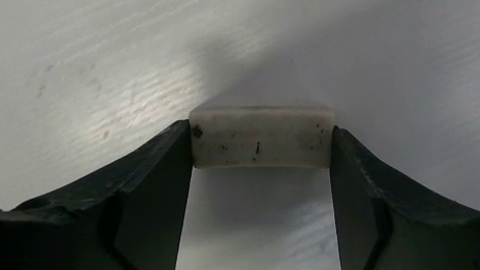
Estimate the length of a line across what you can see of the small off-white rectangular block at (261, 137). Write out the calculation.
True span ≈ 2.1 cm
Edges: (261, 107), (261, 165)
Span in the image = 165 - 107 = 58 px
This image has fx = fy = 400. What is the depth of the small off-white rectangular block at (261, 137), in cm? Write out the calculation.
Distance = focal length · true span / span in the image = 400 · 2.1 / 58 = 14.5 cm
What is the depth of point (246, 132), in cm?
14.1
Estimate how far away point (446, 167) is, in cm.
15.4
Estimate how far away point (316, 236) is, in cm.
15.9
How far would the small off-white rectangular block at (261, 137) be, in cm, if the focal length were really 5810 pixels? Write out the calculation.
Distance = focal length · true span / span in the image = 5810 · 2.1 / 58 = 210.4 cm
